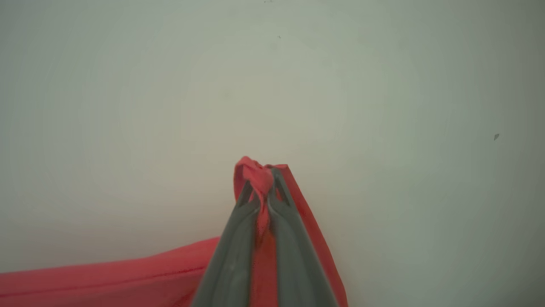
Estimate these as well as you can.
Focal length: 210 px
[request] Please verify whether the lens is less than 10 centimeters from point [390, 22]. Return a boolean.
[reply] False
[request] Distance of point [484, 236] relative to point [494, 104]? Answer in a sentence.
[reply] Measured point to point, point [494, 104] and point [484, 236] are 16.5 centimeters apart.
[request] At what distance from the camera does point [484, 236] appear? Answer in a sentence.
[reply] From the viewpoint of this photo, point [484, 236] is 25.1 centimeters away.
[request] Determine whether point [494, 104] is located at a distance greater than 14 centimeters from the camera. Return a boolean.
[reply] True
[request] Distance of point [440, 138] from camera < 10 centimeters? Return a boolean.
[reply] False
